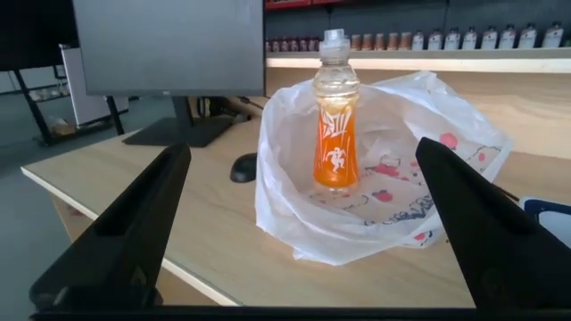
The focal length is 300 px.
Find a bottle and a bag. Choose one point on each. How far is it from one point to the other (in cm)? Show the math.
Bottle: at (335, 80), depth ≈ 39.6 cm
Bag: at (335, 228), depth ≈ 36.3 cm
Offset across the image ≈ 19.2 cm
Depth offset = 39.6 − 36.3 = 3.3 cm
Straight-line distance = √(offset across the image² + depth offset²) = √(19.2² + 3.3²) = 19.5 cm
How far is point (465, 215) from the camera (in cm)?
9.0
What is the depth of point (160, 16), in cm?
68.8
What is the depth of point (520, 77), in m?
0.51
